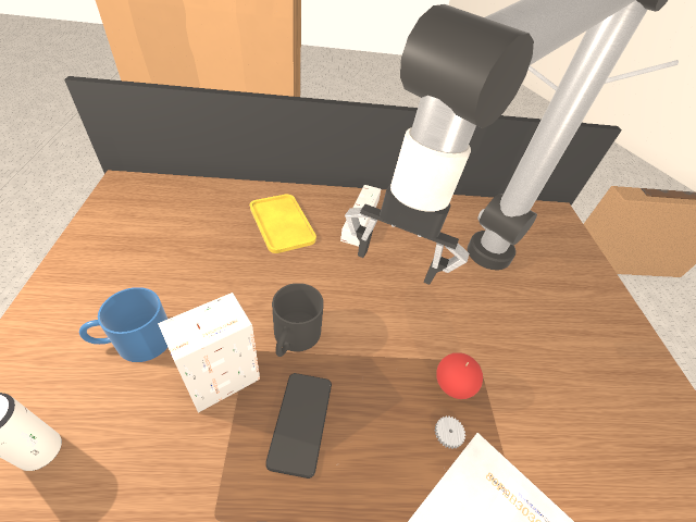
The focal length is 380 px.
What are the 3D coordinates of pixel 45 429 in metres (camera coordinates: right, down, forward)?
(-0.401, 0.222, 0.504)

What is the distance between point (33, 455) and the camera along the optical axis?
49.1 centimetres

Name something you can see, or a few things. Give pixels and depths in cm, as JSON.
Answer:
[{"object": "phone", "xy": [299, 426], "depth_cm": 58.2}, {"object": "mug", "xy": [297, 310], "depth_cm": 72.8}, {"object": "gear", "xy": [454, 435], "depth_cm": 59.6}]

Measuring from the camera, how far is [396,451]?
1.902ft

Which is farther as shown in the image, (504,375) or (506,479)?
(504,375)

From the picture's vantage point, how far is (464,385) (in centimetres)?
60.3

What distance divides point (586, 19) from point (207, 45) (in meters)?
1.315

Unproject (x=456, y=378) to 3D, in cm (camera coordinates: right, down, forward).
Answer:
(17.3, 18.8, 60.7)

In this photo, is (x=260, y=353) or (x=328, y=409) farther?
(x=260, y=353)

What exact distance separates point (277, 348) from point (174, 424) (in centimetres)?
18.7

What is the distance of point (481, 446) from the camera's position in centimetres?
59.8

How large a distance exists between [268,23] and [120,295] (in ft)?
3.653

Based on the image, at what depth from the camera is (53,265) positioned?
75.3cm

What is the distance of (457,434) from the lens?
0.598 m

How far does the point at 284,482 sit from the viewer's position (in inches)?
21.12

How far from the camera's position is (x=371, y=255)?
865 millimetres

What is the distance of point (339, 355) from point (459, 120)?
0.460 m
